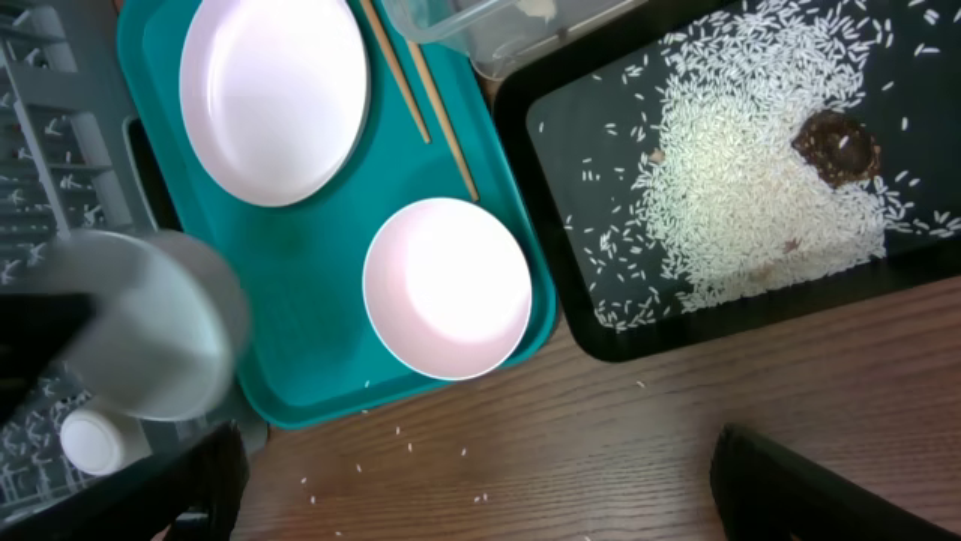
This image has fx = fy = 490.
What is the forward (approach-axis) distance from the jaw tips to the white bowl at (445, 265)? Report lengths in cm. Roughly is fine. 26 cm
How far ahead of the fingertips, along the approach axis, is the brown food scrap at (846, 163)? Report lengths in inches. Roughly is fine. 8 in
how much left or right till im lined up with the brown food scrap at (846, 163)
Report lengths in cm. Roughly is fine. Right 20 cm
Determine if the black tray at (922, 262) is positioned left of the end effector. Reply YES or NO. NO
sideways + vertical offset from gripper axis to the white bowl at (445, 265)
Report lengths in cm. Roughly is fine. Left 2 cm and down 8 cm
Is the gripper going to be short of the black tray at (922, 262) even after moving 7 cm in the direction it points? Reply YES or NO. YES
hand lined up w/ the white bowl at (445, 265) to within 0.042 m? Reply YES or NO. NO
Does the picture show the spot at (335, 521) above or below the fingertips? Below
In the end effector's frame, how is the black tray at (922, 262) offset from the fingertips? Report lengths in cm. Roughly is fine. Right 24 cm, down 3 cm and forward 16 cm
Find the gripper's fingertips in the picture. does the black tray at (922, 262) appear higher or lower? Higher
